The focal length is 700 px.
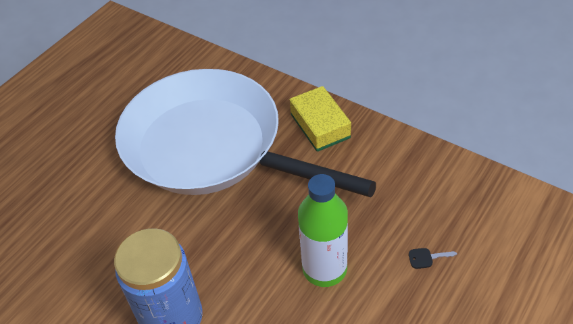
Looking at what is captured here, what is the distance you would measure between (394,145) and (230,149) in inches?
9.60

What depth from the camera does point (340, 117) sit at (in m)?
1.023

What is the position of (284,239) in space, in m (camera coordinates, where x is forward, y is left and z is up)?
(0.934, 0.003, -0.104)

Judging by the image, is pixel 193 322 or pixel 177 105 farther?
pixel 177 105

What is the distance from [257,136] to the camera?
3.454 feet

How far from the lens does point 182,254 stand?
0.775 meters

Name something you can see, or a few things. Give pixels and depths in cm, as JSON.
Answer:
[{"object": "pan", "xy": [209, 135], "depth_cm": 106.0}, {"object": "sponge", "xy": [320, 118], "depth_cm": 102.4}, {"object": "bottle", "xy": [323, 233], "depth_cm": 79.1}, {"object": "key", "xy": [426, 257], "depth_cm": 89.8}]

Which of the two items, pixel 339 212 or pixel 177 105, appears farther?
pixel 177 105

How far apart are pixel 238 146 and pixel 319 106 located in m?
0.135

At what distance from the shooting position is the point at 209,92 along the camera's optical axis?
1.106 metres

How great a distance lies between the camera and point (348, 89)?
2.016 metres

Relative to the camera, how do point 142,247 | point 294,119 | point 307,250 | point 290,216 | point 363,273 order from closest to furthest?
point 142,247
point 307,250
point 363,273
point 290,216
point 294,119

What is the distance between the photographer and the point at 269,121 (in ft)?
3.411

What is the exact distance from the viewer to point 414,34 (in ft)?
7.068

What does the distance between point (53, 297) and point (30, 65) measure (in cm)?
47.5

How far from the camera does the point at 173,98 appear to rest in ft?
3.609

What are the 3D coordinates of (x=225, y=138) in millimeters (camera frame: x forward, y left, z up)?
(1053, 93, 35)

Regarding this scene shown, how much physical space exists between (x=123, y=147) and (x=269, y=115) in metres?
0.219
